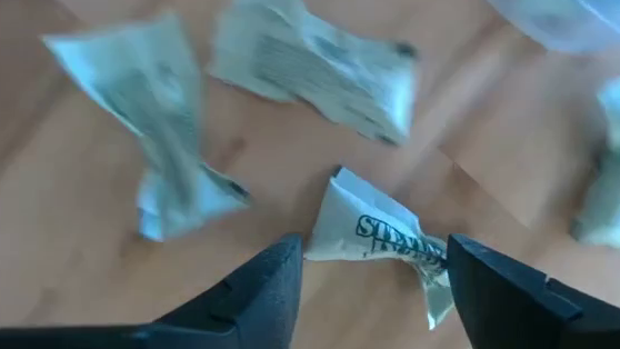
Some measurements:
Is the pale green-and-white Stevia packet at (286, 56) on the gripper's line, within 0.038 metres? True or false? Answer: False
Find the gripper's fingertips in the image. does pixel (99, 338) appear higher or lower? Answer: Lower
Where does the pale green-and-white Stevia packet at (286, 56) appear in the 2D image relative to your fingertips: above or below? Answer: Above
